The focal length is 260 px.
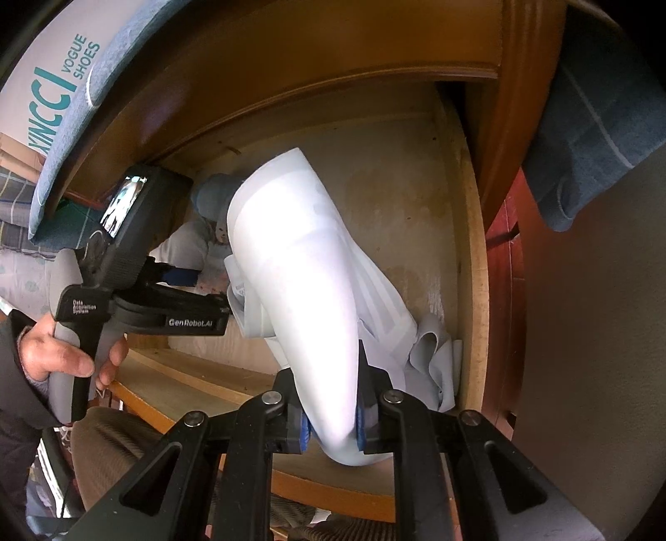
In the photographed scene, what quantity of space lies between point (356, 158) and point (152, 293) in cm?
23.3

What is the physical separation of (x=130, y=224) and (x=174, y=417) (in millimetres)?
117

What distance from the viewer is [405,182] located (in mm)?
235

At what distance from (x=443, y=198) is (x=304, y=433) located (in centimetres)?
22.6

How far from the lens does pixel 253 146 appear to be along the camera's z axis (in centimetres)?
30.5

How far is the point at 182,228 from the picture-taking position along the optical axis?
272 millimetres

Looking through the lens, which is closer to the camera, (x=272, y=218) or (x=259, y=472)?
(x=259, y=472)

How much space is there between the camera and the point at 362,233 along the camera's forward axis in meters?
0.240

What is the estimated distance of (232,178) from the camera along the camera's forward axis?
28.0cm

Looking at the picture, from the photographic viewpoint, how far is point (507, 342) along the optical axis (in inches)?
16.49

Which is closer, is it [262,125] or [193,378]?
[193,378]

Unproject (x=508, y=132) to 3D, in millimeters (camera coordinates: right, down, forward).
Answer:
(104, -89, 107)

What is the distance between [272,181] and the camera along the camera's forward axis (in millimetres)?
93

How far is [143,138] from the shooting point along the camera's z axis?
126 millimetres

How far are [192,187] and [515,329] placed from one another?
634mm

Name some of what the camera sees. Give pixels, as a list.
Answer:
- shoe box (50, 83)

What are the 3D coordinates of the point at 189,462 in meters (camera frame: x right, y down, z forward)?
(-0.038, 0.048, 0.047)

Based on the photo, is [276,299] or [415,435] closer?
[415,435]
